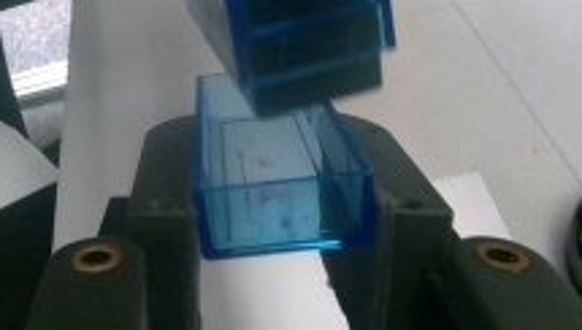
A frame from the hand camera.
Input: How far off is the point at [415, 150] from whoever took this picture?
Output: 241 mm
Input: Estimate how far from the lens the point at [28, 266] is.
Output: 249 mm
Input: How long would a straight line from the point at [60, 90] to the point at [526, 52] be?
Output: 1166 mm
Input: If you stretched a string from the point at [31, 90] straight to the point at [158, 317], how long would it be?
Output: 1342 mm
Input: Next, the distance between the point at [564, 271] and the point at [415, 150].
Output: 66 mm
Input: Which is farther from the spot the photo was taken from, the point at [564, 271] or the point at [526, 52]?
Output: the point at [526, 52]
Input: The point at [158, 317] is how far from the camera?
Output: 78 mm
Input: the depth at the point at [60, 90]?
Output: 1252 mm
